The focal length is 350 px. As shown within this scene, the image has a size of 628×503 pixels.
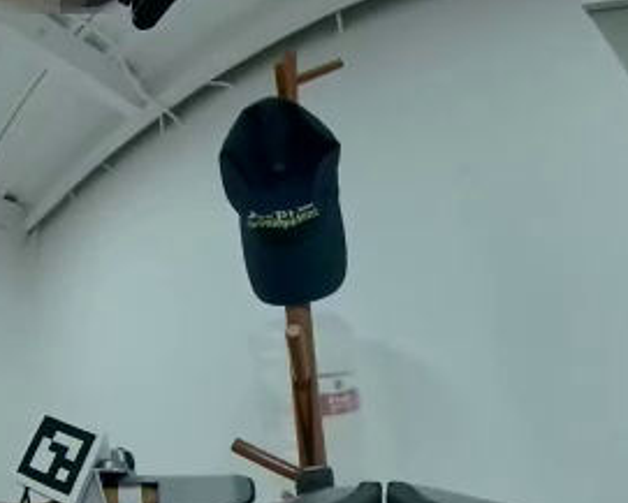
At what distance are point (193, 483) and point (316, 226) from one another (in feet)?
0.97

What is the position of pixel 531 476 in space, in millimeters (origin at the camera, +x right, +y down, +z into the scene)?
(531, 555, 648)

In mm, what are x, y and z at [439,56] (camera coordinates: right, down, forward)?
(444, -758, 1224)

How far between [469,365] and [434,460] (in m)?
0.28

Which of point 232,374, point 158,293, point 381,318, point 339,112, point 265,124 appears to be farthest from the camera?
point 158,293

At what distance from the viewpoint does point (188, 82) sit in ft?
5.80

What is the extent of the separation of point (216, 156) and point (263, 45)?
1.878 ft

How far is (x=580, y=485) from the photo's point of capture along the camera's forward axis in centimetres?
57.6

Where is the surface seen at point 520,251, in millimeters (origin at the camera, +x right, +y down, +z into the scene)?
(560, -14, 857)

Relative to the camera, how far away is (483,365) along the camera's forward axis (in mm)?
810

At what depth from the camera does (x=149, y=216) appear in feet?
5.99

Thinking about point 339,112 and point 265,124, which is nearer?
point 265,124

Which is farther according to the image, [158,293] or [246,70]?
[246,70]

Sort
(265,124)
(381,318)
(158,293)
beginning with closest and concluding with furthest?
1. (265,124)
2. (381,318)
3. (158,293)

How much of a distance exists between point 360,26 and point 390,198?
94.0cm

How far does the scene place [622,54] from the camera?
3.161 feet

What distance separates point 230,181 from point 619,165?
103.4cm

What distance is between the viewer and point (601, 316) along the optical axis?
0.69 metres

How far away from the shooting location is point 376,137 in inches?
48.56

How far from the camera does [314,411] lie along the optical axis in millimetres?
380

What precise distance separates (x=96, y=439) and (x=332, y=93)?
1443 millimetres

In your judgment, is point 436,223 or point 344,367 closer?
point 344,367

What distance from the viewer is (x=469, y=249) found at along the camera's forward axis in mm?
934
